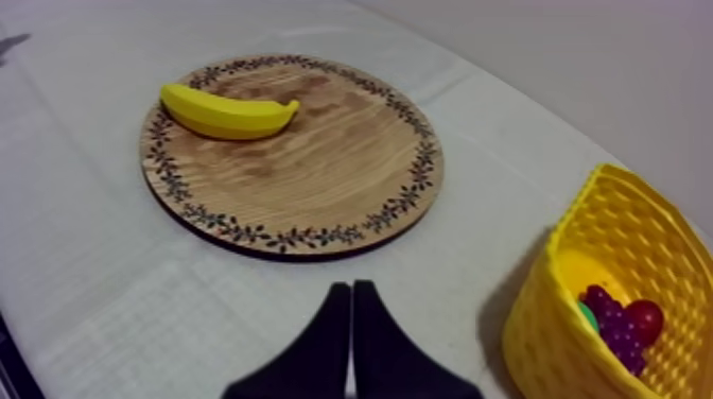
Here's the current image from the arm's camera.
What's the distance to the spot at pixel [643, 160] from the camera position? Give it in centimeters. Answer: Around 52.4 centimeters
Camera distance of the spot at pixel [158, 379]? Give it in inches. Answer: Around 8.6 inches
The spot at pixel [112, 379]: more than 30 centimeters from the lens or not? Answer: No
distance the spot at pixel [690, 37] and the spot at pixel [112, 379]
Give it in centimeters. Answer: Around 73.1 centimeters
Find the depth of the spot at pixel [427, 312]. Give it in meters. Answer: Around 0.301 meters
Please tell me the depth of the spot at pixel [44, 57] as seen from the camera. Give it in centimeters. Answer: Around 40.7 centimeters
